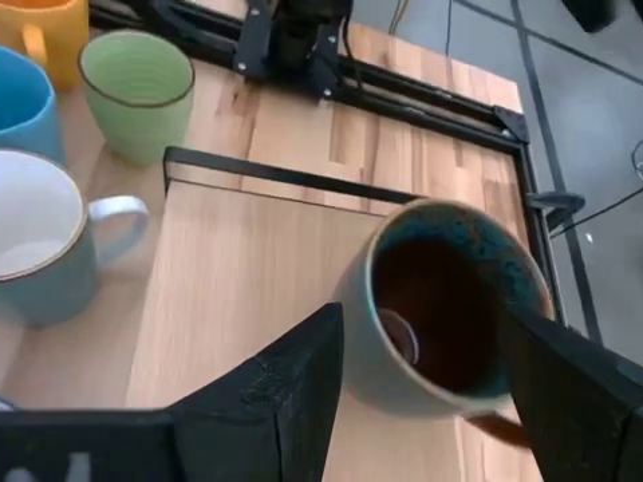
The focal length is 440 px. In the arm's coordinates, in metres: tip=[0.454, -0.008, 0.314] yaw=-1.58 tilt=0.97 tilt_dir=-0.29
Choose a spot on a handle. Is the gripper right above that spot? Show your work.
Handle: at (122, 205)
Spot straight below the gripper: (251, 455)
Error right in the picture ≈ -0.130 m
Error up in the picture ≈ 0.145 m
Picture right, in the arm's axes = (cos(yaw), sin(yaw)) = (cos(-1.58), sin(-1.58)) = (-0.009, -1.000)
Picture up, in the arm's axes = (-sin(yaw), cos(yaw)) = (1.000, -0.009)
Move = error right × picture right + error up × picture up = -0.130 × (-0.009, -1.000) + 0.145 × (1.000, -0.009) = (0.146, 0.129) m
Target = tip + move = (0.454, -0.008) + (0.146, 0.129) = (0.600, 0.121) m
Length of the move = √(0.146² + 0.129²) = 0.195 m
Lined up (within 0.02 m)? 0.195 ≥ 0.02, so no
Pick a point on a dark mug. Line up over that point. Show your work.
Dark mug: at (444, 275)
Spot straight below the gripper: (251, 455)
Error right in the picture ≈ 0.070 m
Error up in the picture ≈ 0.081 m
Picture right, in the arm's axes = (cos(yaw), sin(yaw)) = (cos(-1.58), sin(-1.58)) = (-0.009, -1.000)
Picture up, in the arm's axes = (-sin(yaw), cos(yaw)) = (1.000, -0.009)
Move = error right × picture right + error up × picture up = 0.070 × (-0.009, -1.000) + 0.081 × (1.000, -0.009) = (0.080, -0.071) m
Target = tip + move = (0.454, -0.008) + (0.080, -0.071) = (0.534, -0.079) m
Length of the move = √(0.080² + (-0.071)²) = 0.107 m
Already lined up (within 0.02 m)? 0.107 ≥ 0.02, so no
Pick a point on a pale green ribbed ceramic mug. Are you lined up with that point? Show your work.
Pale green ribbed ceramic mug: at (137, 71)
Spot straight below the gripper: (251, 455)
Error right in the picture ≈ -0.165 m
Error up in the picture ≈ 0.298 m
Picture right, in the arm's axes = (cos(yaw), sin(yaw)) = (cos(-1.58), sin(-1.58)) = (-0.009, -1.000)
Picture up, in the arm's axes = (-sin(yaw), cos(yaw)) = (1.000, -0.009)
Move = error right × picture right + error up × picture up = -0.165 × (-0.009, -1.000) + 0.298 × (1.000, -0.009) = (0.299, 0.162) m
Target = tip + move = (0.454, -0.008) + (0.299, 0.162) = (0.753, 0.154) m
Length of the move = √(0.299² + 0.162²) = 0.340 m
Lined up (within 0.02 m)? 0.340 ≥ 0.02, so no
